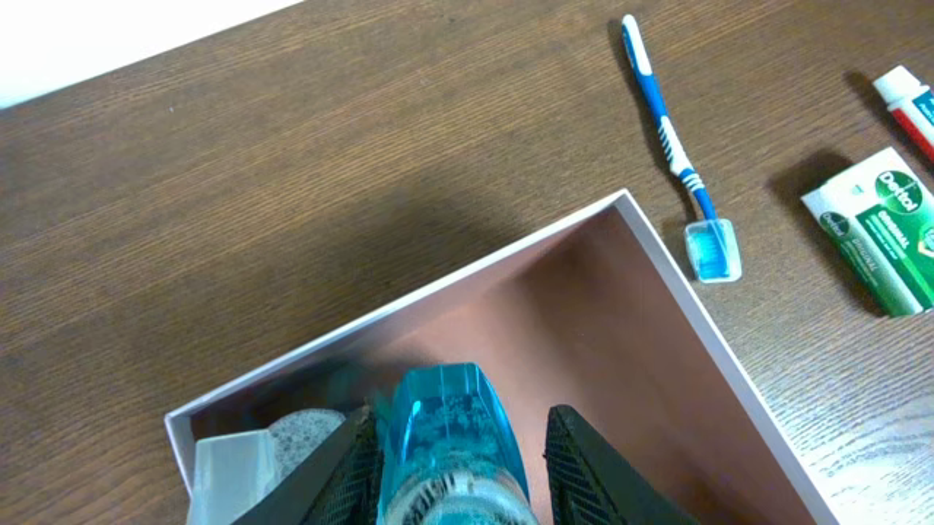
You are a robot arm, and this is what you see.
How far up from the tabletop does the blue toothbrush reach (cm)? ~1.7 cm
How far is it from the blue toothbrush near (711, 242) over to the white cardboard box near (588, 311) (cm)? ~8.2 cm
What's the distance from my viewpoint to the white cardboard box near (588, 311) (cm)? ~27.0 cm
